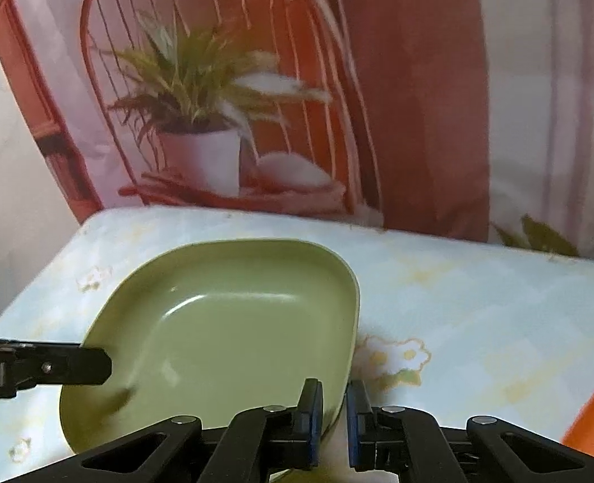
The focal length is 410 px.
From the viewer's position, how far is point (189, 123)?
0.46m

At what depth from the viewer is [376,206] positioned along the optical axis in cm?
41.1

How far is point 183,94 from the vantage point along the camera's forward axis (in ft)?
1.44

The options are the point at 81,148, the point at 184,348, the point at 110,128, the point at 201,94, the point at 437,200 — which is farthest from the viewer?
the point at 81,148

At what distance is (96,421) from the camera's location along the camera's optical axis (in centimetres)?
16.9

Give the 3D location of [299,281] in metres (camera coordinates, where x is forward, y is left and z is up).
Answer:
(0.206, -0.001, -0.019)

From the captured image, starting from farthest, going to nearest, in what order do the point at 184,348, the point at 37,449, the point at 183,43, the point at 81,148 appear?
1. the point at 81,148
2. the point at 183,43
3. the point at 37,449
4. the point at 184,348

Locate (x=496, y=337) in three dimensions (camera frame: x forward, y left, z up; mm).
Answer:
(214, -112, -53)

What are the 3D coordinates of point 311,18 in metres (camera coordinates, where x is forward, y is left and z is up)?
(0.312, -0.008, 0.184)

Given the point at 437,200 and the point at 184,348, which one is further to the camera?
the point at 437,200

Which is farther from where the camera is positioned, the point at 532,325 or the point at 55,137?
the point at 55,137

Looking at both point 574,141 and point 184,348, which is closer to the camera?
point 184,348

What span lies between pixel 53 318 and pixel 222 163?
24.7cm

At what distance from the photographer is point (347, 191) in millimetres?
416

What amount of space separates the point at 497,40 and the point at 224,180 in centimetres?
33.2

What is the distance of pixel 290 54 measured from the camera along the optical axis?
1.132 feet

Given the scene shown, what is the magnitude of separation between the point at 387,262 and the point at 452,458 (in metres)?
0.23

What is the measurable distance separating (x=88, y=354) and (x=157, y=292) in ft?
0.19

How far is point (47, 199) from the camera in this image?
35.00 inches

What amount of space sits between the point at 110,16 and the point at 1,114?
1.849ft

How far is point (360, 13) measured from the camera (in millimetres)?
290

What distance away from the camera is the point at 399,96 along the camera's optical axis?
32.1 centimetres

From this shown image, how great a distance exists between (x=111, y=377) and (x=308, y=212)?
0.980 feet
